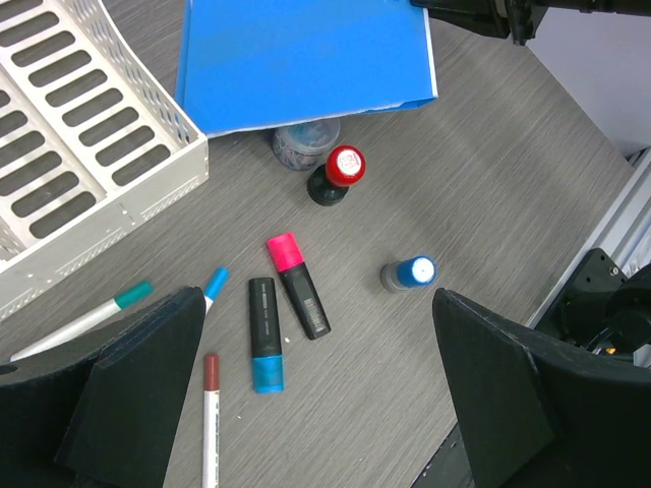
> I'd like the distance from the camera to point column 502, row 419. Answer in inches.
Roughly 3.6 inches
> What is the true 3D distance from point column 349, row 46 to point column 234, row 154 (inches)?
Roughly 6.0 inches
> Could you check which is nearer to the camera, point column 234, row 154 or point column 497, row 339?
Point column 497, row 339
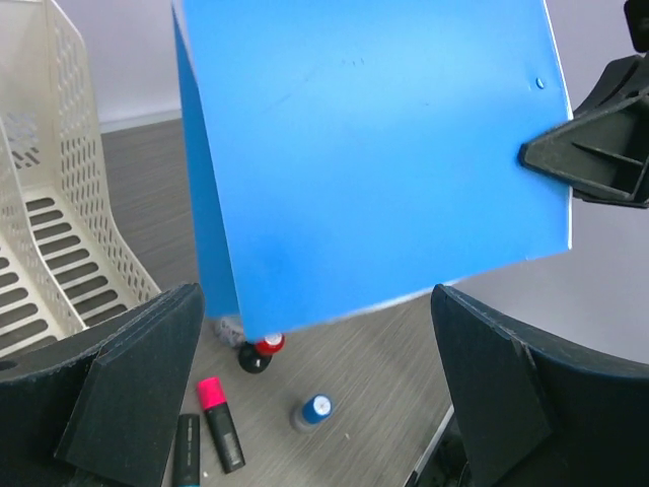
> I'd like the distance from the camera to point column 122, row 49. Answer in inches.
Roughly 24.1 inches
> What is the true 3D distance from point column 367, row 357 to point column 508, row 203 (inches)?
Roughly 16.6 inches
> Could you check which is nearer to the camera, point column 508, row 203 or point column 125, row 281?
Point column 508, row 203
